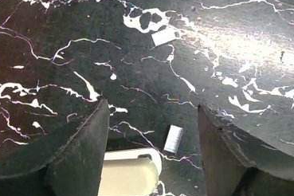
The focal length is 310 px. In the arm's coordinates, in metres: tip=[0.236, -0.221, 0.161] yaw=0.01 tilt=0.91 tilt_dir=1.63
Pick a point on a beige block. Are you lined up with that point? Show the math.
Beige block: at (129, 172)
Going straight down, the gripper lands at: (163, 95)
Gap right in the picture ≈ -0.025 m
Gap up in the picture ≈ -0.061 m
Picture right, in the arm's axes = (cos(yaw), sin(yaw)) = (cos(0.01), sin(0.01)) = (1.000, 0.010)
Picture up, in the arm's axes = (-sin(yaw), cos(yaw)) = (-0.010, 1.000)
Move = gap right * picture right + gap up * picture up = -0.025 * (1.000, 0.010) + (-0.061) * (-0.010, 1.000) = (-0.024, -0.061) m
Goal = tip + move = (0.236, -0.221) + (-0.024, -0.061) = (0.212, -0.282) m
Length of the move = sqrt((-0.024)^2 + (-0.061)^2) = 0.066 m
Lined up (within 0.02 m)? 0.066 >= 0.02, so no
